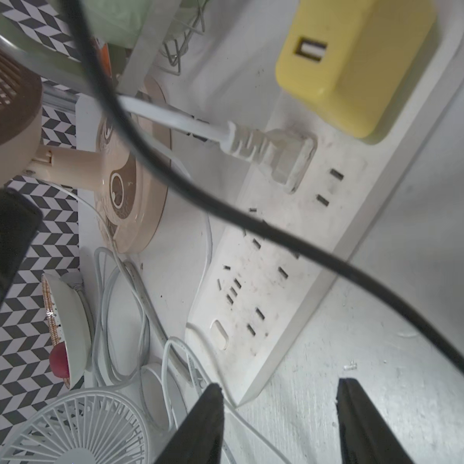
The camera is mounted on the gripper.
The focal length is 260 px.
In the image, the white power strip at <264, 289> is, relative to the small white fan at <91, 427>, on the right.
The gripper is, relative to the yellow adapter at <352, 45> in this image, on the left.
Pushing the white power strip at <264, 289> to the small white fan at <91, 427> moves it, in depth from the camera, farther
